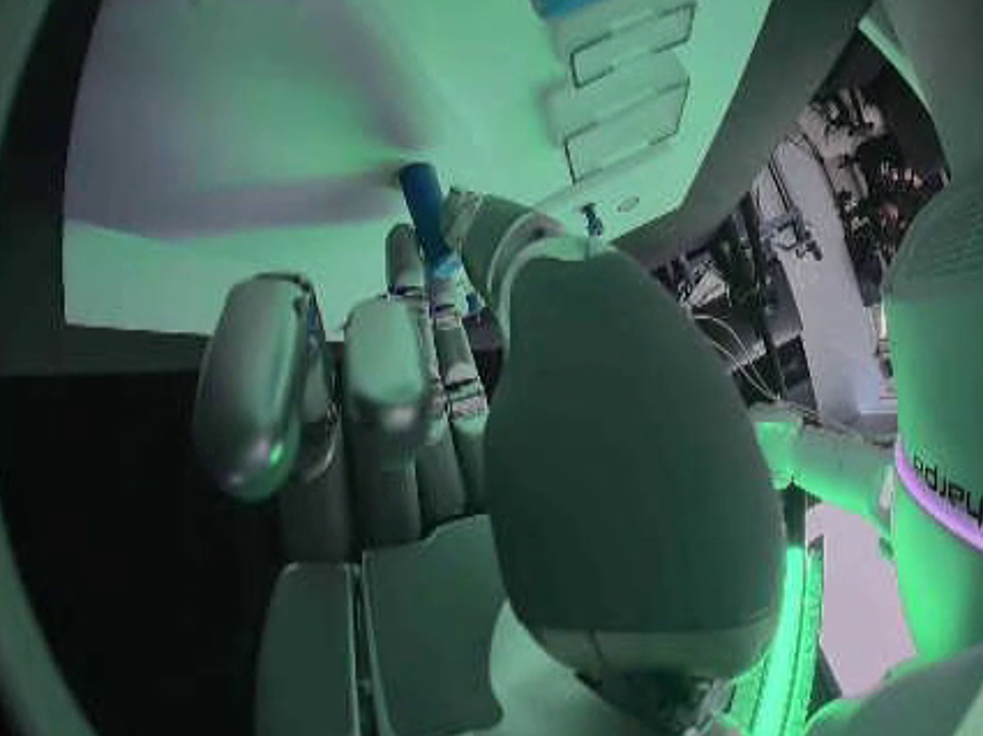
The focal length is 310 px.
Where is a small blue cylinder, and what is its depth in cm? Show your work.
Position in the image: (418, 181)
Edges: (414, 165), (447, 271)
Apparent span = sqrt((447 - 414)^2 + (271 - 165)^2) = 111 px
True span ≈ 4.0 cm
Depth = focal length * true span / apparent span = 310 * 4.0 / 111 = 11.2 cm
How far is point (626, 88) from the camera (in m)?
0.117
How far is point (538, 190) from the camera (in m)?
0.199
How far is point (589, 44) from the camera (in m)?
0.096
